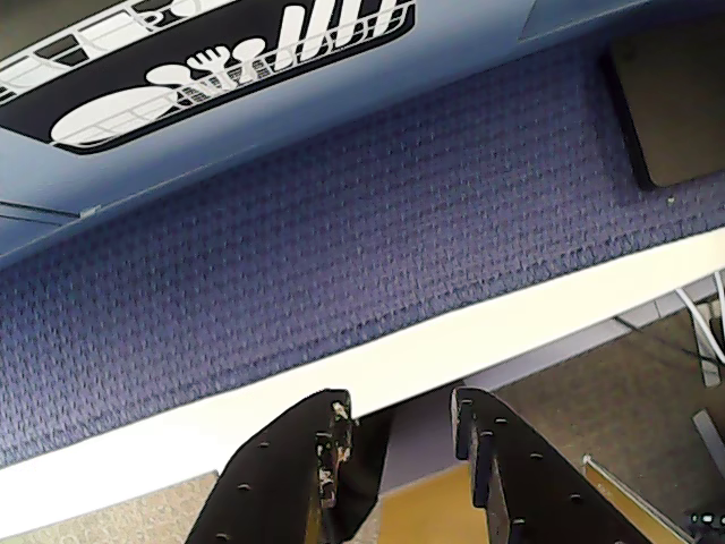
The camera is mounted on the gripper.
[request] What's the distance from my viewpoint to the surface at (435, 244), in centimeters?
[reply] around 30.6 centimeters
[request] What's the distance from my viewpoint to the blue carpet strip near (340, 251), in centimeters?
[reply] around 30.9 centimeters
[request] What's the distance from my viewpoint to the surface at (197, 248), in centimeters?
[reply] around 31.1 centimeters
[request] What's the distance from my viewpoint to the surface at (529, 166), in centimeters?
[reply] around 30.2 centimeters
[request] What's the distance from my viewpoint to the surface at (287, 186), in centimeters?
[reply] around 30.7 centimeters
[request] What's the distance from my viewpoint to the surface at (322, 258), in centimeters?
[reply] around 30.9 centimeters
